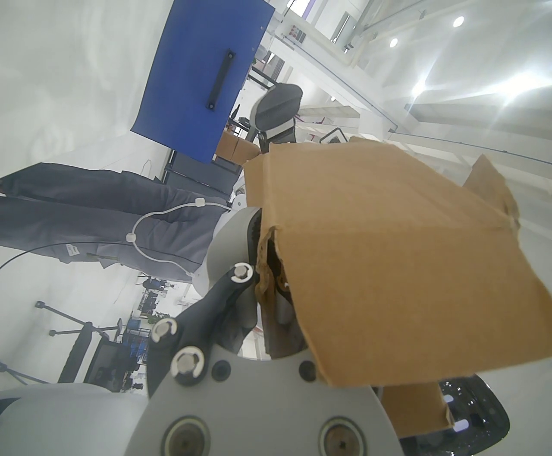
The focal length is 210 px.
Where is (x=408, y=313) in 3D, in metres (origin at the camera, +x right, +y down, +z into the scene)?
(0.046, 0.028, 0.066)

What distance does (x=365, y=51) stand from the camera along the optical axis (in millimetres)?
5063

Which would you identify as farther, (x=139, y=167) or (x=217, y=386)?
(x=139, y=167)

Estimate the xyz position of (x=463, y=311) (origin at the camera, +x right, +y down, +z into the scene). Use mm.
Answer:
(67, 29, 67)

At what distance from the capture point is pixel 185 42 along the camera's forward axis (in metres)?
0.429

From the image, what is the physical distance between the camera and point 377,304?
0.067m

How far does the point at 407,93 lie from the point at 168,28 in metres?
6.152

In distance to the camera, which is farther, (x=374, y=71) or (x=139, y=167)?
(x=374, y=71)

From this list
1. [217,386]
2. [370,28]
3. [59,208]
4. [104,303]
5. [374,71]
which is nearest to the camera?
[217,386]

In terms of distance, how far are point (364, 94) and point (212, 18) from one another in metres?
5.957

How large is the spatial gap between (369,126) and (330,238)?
6.578 metres

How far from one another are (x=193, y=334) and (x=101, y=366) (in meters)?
2.819

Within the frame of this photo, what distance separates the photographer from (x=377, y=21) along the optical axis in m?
4.473

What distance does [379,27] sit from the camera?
4463 millimetres

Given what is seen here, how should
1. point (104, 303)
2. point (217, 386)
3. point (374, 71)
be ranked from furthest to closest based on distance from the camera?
point (374, 71), point (104, 303), point (217, 386)

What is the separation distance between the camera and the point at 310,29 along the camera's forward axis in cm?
437.0

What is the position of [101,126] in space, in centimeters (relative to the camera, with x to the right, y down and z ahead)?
(-26.0, -15.8, 30.8)

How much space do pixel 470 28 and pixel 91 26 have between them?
5.925 metres

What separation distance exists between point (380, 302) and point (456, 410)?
585 mm

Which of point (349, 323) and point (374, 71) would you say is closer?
point (349, 323)

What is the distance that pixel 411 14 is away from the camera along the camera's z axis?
12.549 ft

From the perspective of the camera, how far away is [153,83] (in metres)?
0.450

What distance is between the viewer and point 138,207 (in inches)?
29.83
